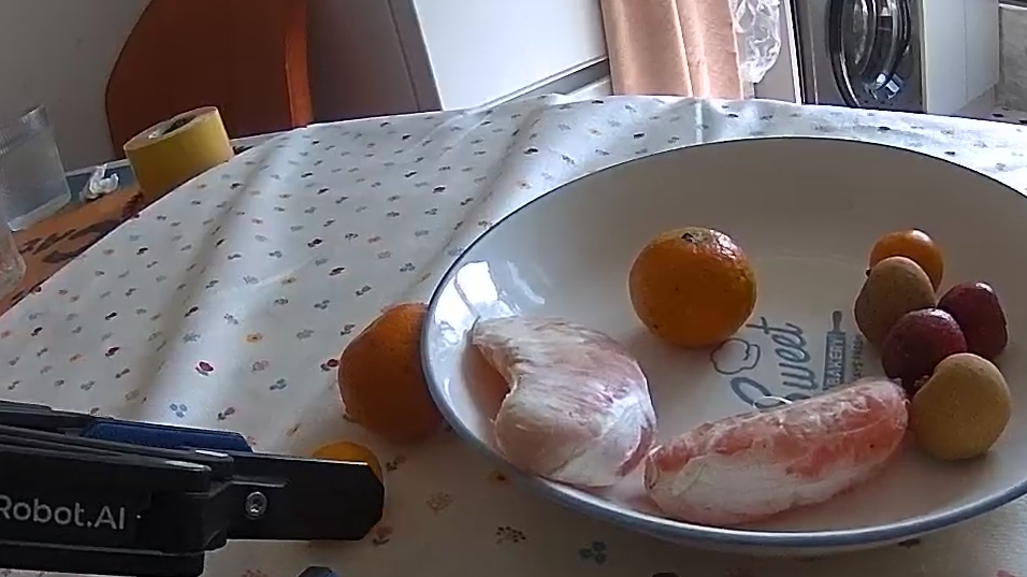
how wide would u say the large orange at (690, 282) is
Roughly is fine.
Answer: 38 millimetres
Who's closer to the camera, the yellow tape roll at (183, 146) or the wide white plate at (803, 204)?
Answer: the wide white plate
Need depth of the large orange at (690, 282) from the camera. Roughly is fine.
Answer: 235 millimetres
